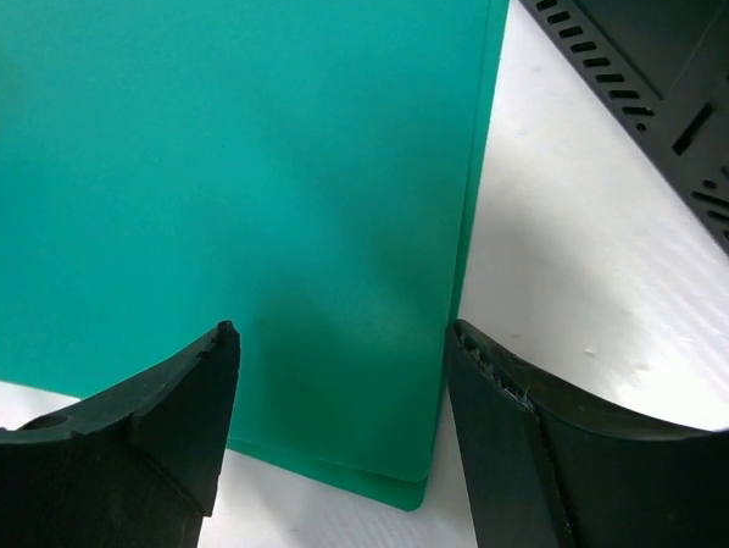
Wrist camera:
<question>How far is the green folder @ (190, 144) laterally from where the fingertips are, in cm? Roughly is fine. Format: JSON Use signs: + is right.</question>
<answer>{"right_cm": -6}</answer>
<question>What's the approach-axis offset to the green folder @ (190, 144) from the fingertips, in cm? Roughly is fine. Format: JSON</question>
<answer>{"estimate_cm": 8}</answer>
